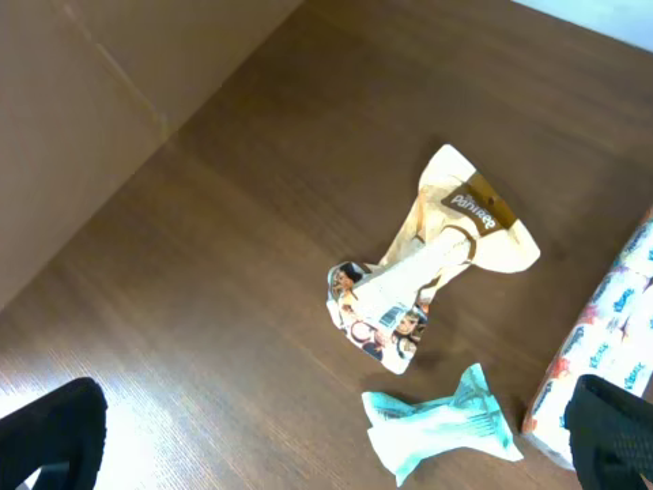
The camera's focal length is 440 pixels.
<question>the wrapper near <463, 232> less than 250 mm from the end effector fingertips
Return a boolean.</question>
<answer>False</answer>
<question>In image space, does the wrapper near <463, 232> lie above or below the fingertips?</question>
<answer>Above</answer>
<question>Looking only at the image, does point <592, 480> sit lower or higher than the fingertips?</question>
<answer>Lower</answer>
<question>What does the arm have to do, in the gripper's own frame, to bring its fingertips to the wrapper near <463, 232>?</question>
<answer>Right by 106 mm, then down by 105 mm, then forward by 321 mm</answer>
